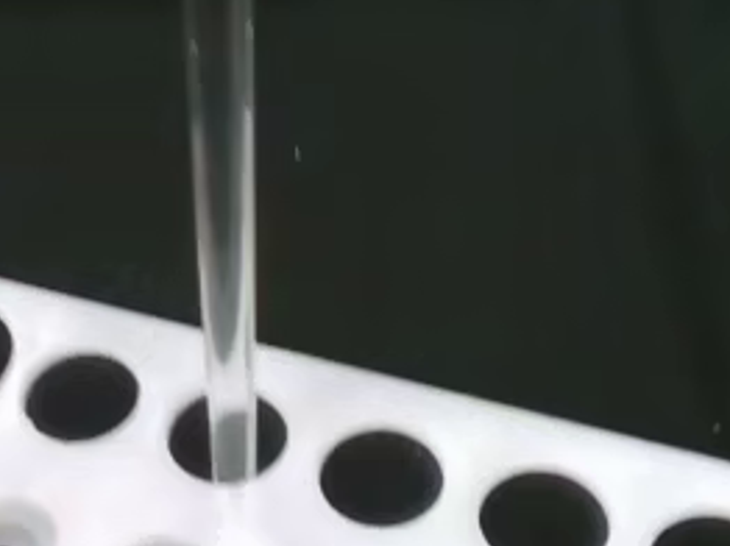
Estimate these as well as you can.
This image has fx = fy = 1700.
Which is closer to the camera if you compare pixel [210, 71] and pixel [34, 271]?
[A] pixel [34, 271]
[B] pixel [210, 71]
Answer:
[B]
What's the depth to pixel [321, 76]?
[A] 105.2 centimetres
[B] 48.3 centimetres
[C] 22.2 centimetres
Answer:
[B]
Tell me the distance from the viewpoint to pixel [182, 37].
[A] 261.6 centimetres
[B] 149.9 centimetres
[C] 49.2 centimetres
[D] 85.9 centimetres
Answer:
[C]
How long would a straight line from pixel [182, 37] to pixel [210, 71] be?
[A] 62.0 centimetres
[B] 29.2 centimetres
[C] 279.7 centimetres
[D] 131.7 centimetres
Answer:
[B]
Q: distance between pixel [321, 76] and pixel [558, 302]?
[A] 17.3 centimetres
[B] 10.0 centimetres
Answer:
[B]
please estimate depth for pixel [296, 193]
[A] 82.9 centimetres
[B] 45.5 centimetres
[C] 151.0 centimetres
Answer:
[B]
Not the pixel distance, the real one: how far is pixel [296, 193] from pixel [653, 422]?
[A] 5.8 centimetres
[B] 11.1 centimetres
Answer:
[B]
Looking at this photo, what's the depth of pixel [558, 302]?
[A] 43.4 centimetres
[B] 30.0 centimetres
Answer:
[A]
